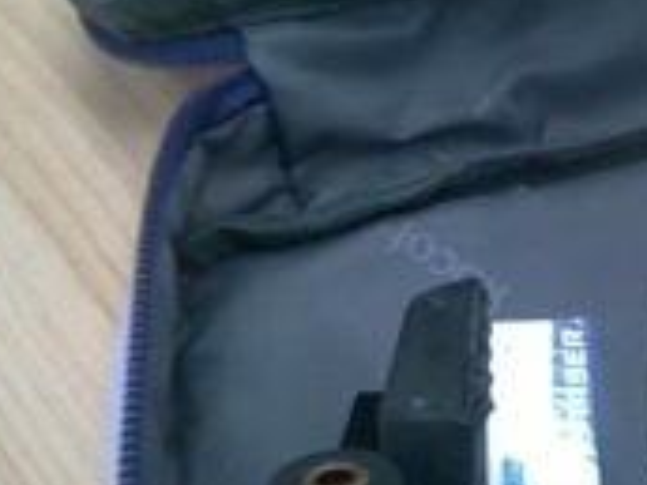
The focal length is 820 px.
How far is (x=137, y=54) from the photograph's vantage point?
0.546ft

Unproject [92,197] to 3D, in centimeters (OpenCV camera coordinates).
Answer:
(-4.5, -0.9, 18.0)

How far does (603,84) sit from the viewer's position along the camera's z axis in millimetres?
159

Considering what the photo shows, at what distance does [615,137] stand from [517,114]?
20 millimetres

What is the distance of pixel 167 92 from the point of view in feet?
0.633

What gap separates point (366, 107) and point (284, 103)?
1.5 centimetres

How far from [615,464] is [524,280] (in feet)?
0.121

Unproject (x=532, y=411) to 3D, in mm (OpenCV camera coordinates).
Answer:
(32, 26, 121)

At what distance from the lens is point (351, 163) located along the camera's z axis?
0.160m

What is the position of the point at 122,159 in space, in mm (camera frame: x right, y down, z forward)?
(-40, -17, 184)

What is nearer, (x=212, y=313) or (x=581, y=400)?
(x=581, y=400)

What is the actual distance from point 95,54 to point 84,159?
3.1 cm

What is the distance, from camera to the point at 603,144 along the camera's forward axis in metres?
0.151

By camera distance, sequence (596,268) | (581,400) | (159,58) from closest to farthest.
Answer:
(581,400) → (596,268) → (159,58)

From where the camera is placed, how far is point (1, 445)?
6.01 inches

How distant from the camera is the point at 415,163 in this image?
0.520 feet

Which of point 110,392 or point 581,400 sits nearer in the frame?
point 581,400

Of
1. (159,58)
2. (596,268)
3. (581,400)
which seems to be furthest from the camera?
(159,58)

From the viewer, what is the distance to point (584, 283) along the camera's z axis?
140 millimetres

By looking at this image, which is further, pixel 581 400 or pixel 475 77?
pixel 475 77

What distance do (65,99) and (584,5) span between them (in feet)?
0.373

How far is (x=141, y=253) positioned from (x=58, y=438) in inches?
1.83

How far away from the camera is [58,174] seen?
0.606ft
